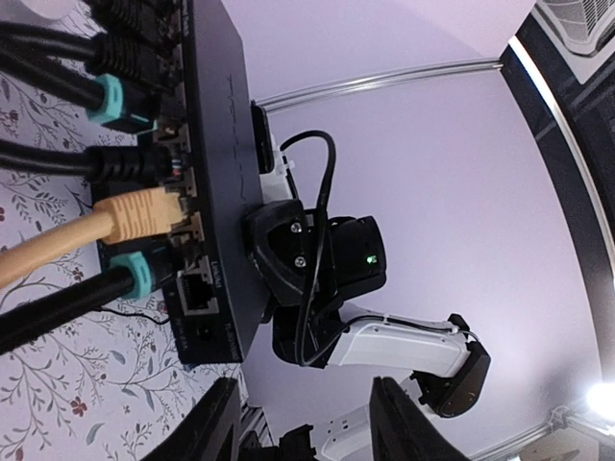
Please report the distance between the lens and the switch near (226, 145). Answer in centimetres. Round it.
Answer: 13 cm
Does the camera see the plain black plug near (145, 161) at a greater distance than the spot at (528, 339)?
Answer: no
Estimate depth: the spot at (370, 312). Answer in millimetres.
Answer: 357 mm
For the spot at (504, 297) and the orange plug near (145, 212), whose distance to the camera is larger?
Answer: the spot at (504, 297)
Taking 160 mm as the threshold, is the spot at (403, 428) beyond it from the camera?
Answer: no
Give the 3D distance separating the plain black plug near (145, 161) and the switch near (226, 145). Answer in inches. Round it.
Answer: 2 in
